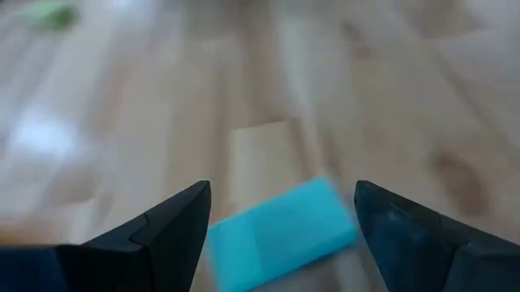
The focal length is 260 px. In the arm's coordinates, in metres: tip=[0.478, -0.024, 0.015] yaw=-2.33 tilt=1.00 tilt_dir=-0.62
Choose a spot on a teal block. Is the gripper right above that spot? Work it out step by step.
Teal block: pixel (280, 236)
Where the gripper would land: (289, 205)
Gap right in the image ~ -0.005 m
Gap up in the image ~ -0.013 m
Image right, in the arm's axes = (cos(yaw), sin(yaw)) = (cos(-2.33), sin(-2.33)) = (-0.688, -0.725)
Image up, in the arm's axes = (-sin(yaw), cos(yaw)) = (0.725, -0.688)
Move = gap right * image right + gap up * image up = -0.005 * (-0.688, -0.725) + (-0.013) * (0.725, -0.688) = (-0.006, 0.013) m
Goal = tip + move = (0.478, -0.024) + (-0.006, 0.013) = (0.472, -0.011) m
Length of the move = sqrt((-0.006)**2 + 0.013**2) = 0.014 m
Lined up (within 0.02 m)? 0.014 < 0.02, so yes
